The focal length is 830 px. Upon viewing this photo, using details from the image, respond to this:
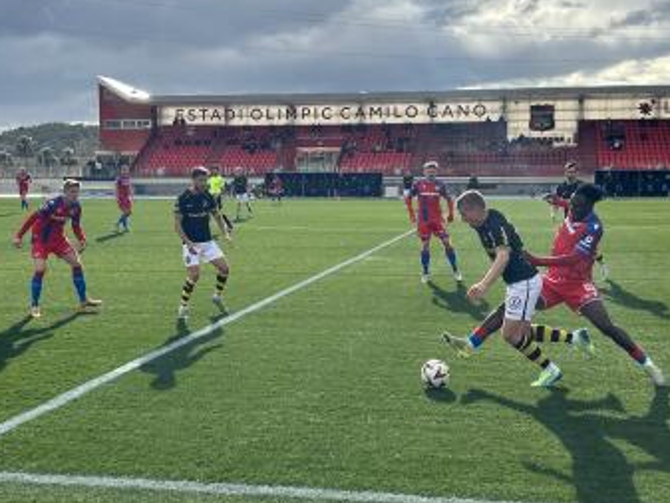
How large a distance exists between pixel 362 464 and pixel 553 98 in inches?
2755

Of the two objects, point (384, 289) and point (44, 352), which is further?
point (384, 289)

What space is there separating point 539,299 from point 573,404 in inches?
57.2

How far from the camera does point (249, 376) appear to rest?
794 centimetres

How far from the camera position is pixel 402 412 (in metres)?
6.81

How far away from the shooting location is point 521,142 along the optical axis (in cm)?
7503

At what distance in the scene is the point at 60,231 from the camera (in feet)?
39.1

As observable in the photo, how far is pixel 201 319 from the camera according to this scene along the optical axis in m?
11.1

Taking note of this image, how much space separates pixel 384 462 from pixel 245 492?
3.44 ft

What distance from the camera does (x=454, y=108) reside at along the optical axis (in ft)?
248

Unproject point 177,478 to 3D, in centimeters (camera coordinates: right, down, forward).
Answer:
(-100, 144, 526)

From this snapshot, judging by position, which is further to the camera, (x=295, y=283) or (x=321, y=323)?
(x=295, y=283)

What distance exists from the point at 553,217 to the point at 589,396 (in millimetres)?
26050

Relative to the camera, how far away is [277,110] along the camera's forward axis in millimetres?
79322

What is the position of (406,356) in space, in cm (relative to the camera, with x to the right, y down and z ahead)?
(76, 113, 893)

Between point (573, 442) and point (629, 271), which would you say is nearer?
point (573, 442)

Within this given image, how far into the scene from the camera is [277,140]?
7938 cm

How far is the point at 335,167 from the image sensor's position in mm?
76924

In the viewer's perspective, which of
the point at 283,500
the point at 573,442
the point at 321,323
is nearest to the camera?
the point at 283,500

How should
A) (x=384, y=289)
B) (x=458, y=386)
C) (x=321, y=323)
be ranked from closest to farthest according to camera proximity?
1. (x=458, y=386)
2. (x=321, y=323)
3. (x=384, y=289)

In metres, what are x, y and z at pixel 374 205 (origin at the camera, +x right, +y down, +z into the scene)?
(2.12, -2.47, 44.75)

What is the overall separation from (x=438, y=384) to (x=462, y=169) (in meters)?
67.8

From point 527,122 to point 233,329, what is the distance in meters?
67.7
